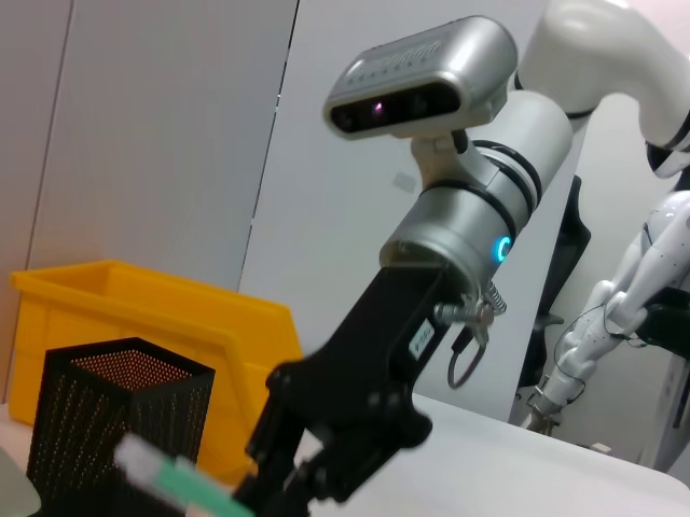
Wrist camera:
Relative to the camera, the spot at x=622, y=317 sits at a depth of 180 centimetres.
